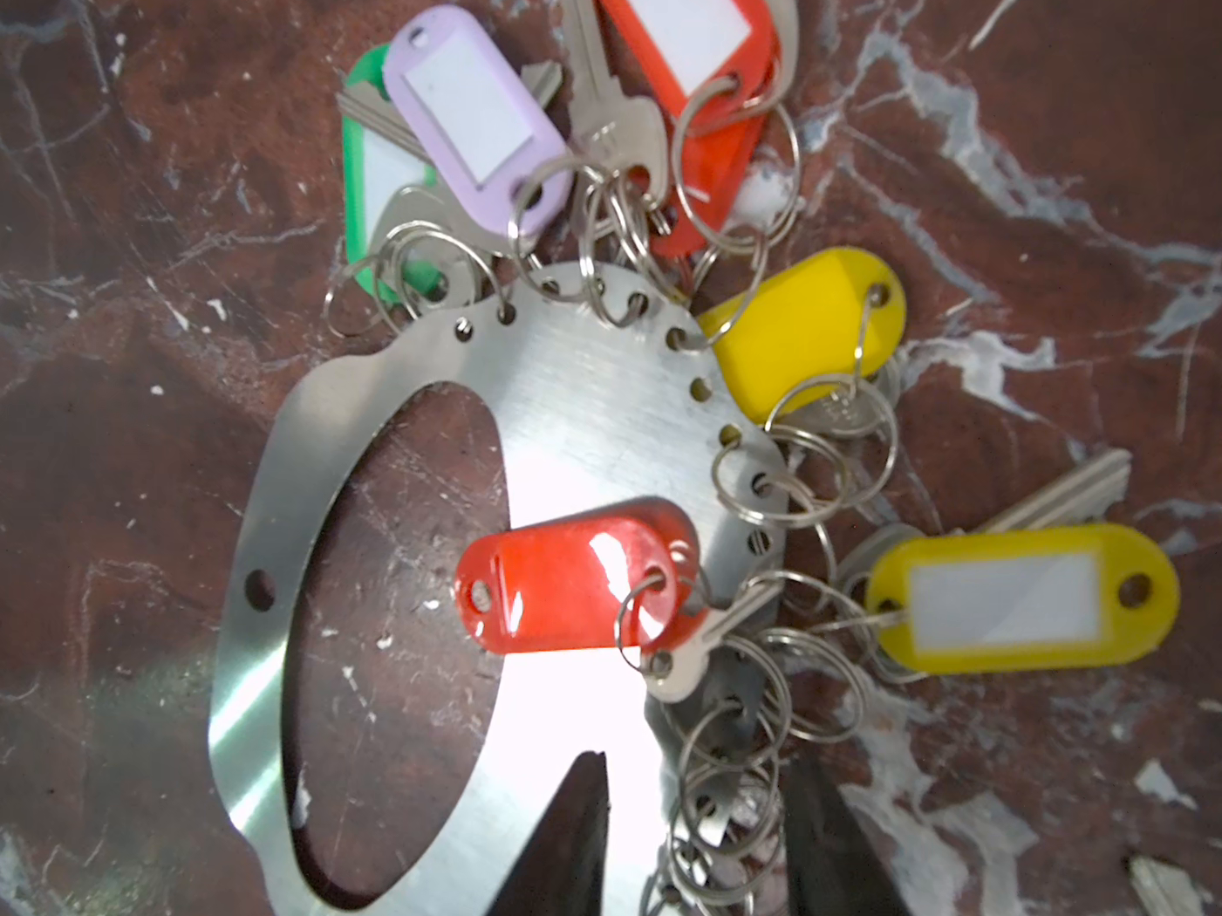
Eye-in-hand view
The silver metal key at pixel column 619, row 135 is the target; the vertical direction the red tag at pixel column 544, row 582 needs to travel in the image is up.
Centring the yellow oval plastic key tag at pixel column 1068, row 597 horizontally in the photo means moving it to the left.
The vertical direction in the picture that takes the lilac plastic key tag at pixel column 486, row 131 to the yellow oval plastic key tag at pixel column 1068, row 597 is down.
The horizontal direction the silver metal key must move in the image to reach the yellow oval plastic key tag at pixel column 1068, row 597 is right.
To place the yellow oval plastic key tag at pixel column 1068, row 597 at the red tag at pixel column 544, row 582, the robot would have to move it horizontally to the left in the image.
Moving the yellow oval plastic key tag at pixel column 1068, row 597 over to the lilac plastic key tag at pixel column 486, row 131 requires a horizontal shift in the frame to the left.
